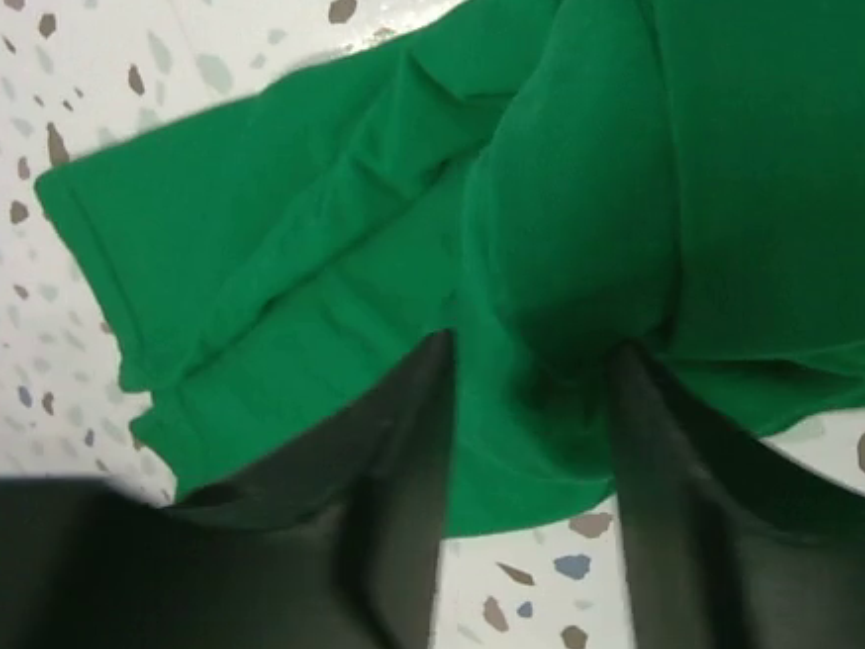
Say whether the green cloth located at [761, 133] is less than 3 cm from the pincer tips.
No
